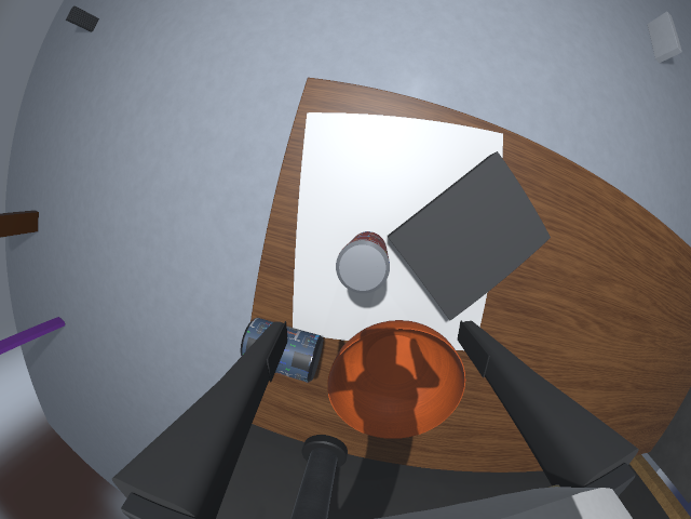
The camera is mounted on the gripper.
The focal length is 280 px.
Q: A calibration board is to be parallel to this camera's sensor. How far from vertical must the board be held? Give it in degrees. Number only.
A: 78
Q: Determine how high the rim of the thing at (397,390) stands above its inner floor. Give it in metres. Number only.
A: 0.08
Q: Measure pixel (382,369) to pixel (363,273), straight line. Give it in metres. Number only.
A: 0.23
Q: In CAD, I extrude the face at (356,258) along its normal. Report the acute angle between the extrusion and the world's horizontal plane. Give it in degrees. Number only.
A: 90
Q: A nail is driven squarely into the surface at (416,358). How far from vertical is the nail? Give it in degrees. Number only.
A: 0
